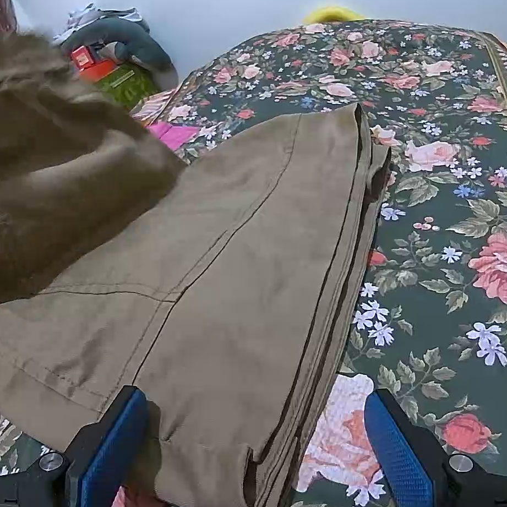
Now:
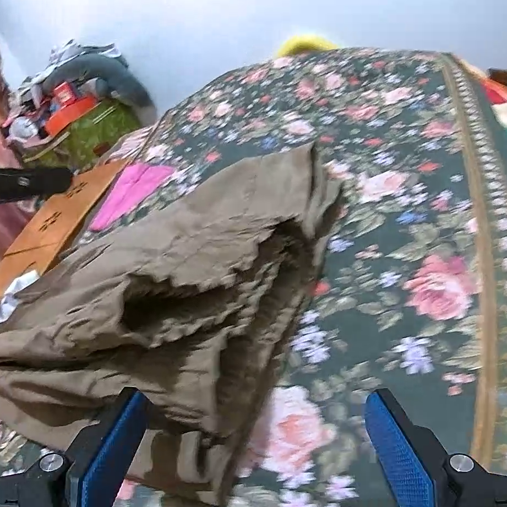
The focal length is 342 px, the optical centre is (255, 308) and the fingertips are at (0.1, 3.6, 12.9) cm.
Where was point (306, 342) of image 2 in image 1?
[368, 320]
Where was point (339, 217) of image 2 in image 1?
[388, 184]
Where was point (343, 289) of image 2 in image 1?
[402, 262]
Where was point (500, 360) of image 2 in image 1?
out of view
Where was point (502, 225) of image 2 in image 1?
out of view
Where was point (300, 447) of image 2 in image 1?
[370, 452]
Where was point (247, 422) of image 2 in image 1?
[305, 422]
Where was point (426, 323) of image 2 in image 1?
[497, 308]
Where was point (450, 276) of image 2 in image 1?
out of view
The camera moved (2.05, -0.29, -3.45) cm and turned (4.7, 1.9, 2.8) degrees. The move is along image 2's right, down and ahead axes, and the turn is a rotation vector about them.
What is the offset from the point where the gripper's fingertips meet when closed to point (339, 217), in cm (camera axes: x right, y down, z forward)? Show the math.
In image 1: (388, 184)
Lens distortion: too large to triangulate
Estimated depth ≈ 30.7 cm
Right of the camera ≈ 8.0 cm
Down from the camera ≈ -8.5 cm
From the fingertips = (right, down, depth) - fingertips = (8.0, -8.5, 30.7) - (0.1, 3.6, 12.9) = (7.9, -12.1, 17.8) cm
Would closing now pinch that exact spot? no
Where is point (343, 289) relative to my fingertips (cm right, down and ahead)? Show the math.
In image 1: (402, 262)
Lens distortion: too large to triangulate
Estimated depth ≈ 23.1 cm
Right of the camera ≈ 6.1 cm
Down from the camera ≈ -1.3 cm
From the fingertips = (right, down, depth) - fingertips = (6.1, -1.3, 23.1) - (0.1, 3.6, 12.9) = (6.0, -4.9, 10.2) cm
Would closing now pinch that exact spot? no
